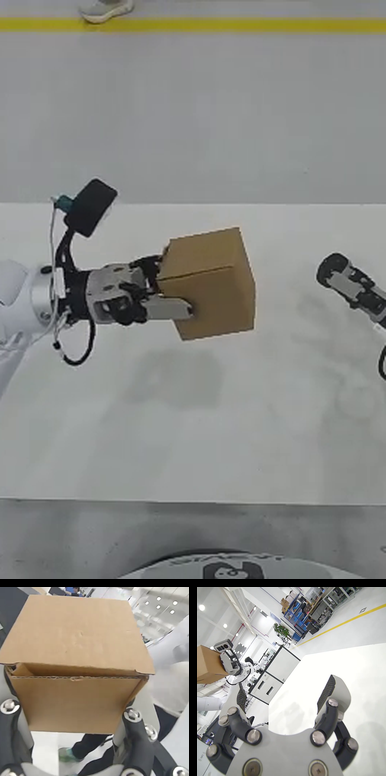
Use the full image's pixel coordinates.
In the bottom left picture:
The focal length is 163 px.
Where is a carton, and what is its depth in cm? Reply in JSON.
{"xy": [74, 655], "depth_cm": 9.1}
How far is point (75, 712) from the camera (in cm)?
11.5
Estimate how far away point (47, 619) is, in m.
0.112
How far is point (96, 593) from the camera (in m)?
7.439
